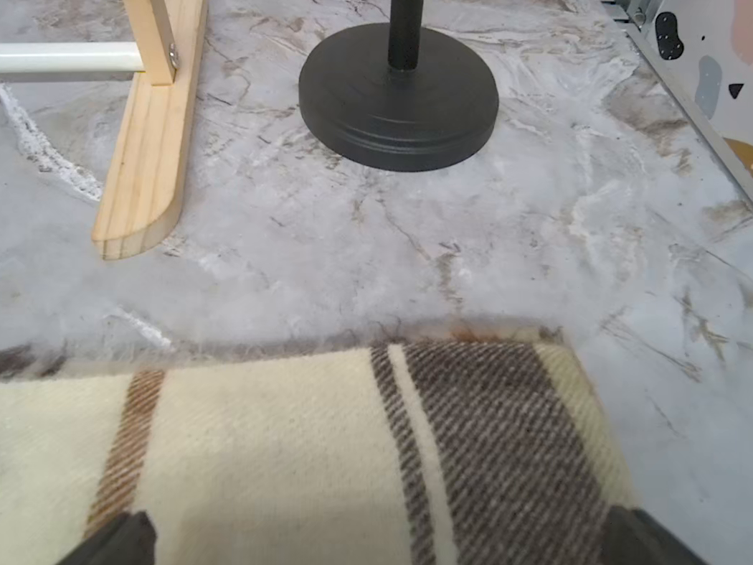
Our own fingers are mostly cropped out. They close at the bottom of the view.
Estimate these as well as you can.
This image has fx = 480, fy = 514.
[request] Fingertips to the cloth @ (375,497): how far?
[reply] 2.5 centimetres
